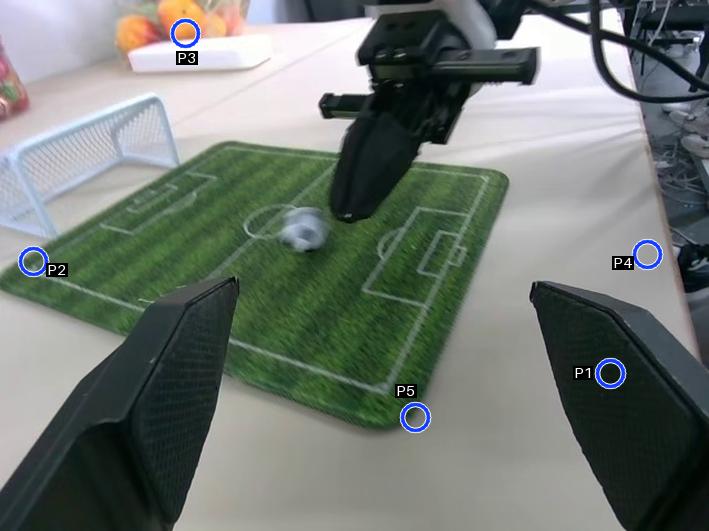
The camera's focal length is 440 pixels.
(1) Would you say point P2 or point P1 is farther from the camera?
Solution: point P2
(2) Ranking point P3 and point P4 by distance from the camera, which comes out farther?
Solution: point P3
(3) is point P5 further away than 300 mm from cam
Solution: No
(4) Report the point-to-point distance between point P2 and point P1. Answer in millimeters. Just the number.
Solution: 285
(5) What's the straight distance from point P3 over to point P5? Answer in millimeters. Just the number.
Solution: 767
